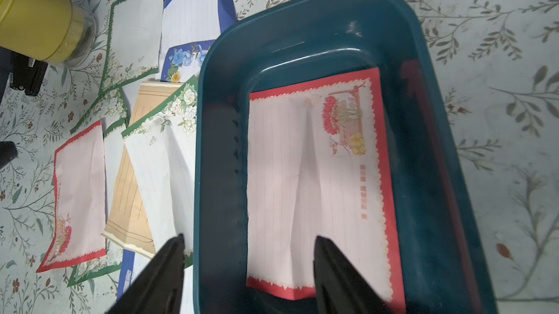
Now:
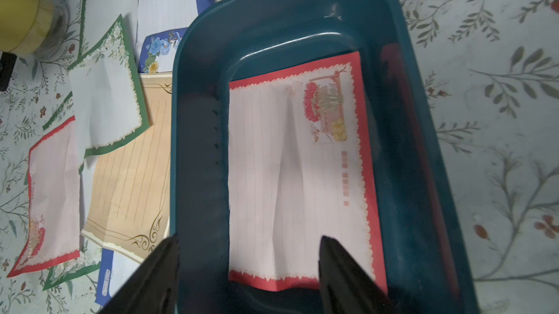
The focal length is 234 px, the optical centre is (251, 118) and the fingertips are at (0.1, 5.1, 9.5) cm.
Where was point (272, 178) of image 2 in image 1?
[290, 188]
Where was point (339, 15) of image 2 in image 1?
[357, 31]
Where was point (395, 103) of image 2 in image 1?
[414, 120]
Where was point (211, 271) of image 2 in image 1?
[229, 276]
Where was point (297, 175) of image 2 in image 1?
[315, 186]
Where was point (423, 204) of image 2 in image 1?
[444, 220]
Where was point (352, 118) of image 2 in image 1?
[371, 132]
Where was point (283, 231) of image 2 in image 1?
[301, 240]
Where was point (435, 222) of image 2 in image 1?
[455, 239]
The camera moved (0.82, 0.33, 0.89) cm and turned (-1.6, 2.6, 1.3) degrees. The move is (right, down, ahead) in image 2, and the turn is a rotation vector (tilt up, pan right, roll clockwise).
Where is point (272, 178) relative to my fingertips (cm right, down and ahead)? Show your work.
Match in image 1: (290, 188)
Lens distortion: small
Without the rotation = (290, 188) rotated by (1.6, -2.6, -1.3) degrees = (280, 180)
Shift in x = 280 - 272 = 8 px, too small to triangulate
Depth by eye ≈ 20.2 cm
Right of the camera ≈ 1.8 cm
Down from the camera ≈ 4.8 cm
Offset = (right, down, depth) - fingertips = (1.8, 4.8, 20.2) - (0.1, 5.1, 9.5) = (1.7, -0.3, 10.7) cm
Between the fingers? no
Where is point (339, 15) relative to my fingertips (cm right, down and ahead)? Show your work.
Match in image 1: (357, 31)
Lens distortion: small
Without the rotation = (357, 31) rotated by (1.6, -2.6, -1.3) degrees = (343, 23)
Shift in y = 23 - 15 = 8 px, too small to triangulate
Depth by eye ≈ 19.7 cm
Right of the camera ≈ 7.4 cm
Down from the camera ≈ -8.1 cm
Offset = (right, down, depth) - fingertips = (7.4, -8.1, 19.7) - (0.1, 5.1, 9.5) = (7.3, -13.2, 10.2) cm
Between the fingers? no
